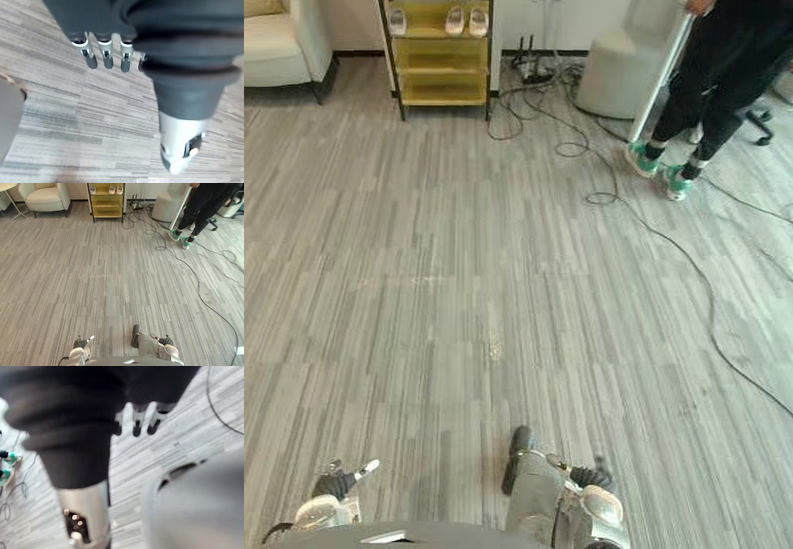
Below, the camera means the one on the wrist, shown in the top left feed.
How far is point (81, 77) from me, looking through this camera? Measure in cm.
54.9 cm from the camera.

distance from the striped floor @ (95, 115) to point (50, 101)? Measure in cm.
It comes to 19.6 cm.

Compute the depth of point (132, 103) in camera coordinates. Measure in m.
I'd say 0.635 m.

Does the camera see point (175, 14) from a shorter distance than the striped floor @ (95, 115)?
Yes.

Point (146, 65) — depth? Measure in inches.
Depth: 2.4 in.

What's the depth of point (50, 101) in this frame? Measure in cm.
About 49.0 cm from the camera.

